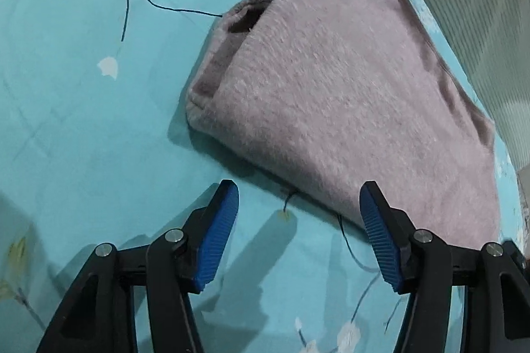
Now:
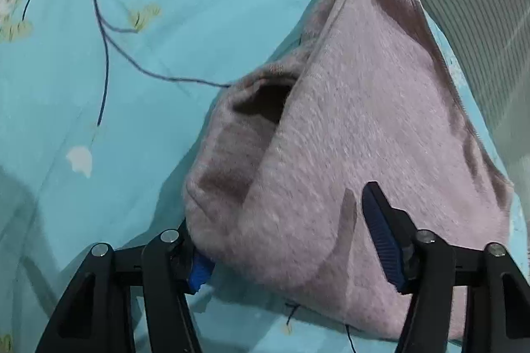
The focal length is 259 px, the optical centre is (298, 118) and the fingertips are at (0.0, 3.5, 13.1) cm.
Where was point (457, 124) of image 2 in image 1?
[429, 60]
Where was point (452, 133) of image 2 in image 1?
[424, 68]
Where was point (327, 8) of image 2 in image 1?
out of view
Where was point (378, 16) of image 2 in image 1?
out of view
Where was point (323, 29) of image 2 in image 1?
out of view
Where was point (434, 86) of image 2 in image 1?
[403, 25]
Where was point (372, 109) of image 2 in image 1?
[339, 30]
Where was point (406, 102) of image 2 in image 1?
[375, 35]
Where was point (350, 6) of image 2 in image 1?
out of view
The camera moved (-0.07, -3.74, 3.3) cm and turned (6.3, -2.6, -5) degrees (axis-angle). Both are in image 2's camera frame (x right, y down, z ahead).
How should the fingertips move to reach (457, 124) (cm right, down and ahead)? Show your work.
Match in image 1: (429, 60)
Lens distortion: too large to triangulate
Depth by eye ≈ 27.6 cm
Right of the camera ≈ 19.5 cm
Down from the camera ≈ 0.8 cm
From the fingertips = (right, down, depth) − fingertips = (19.5, 0.8, 27.6) − (0.0, 3.5, 13.1) = (19.5, -2.7, 14.5) cm
Between the fingers? no
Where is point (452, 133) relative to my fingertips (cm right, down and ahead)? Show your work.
Match in image 1: (424, 68)
Lens distortion: too large to triangulate
Depth by eye ≈ 26.3 cm
Right of the camera ≈ 17.8 cm
Down from the camera ≈ 1.8 cm
From the fingertips = (right, down, depth) − fingertips = (17.8, 1.8, 26.3) − (0.0, 3.5, 13.1) = (17.8, -1.7, 13.2) cm
Between the fingers? no
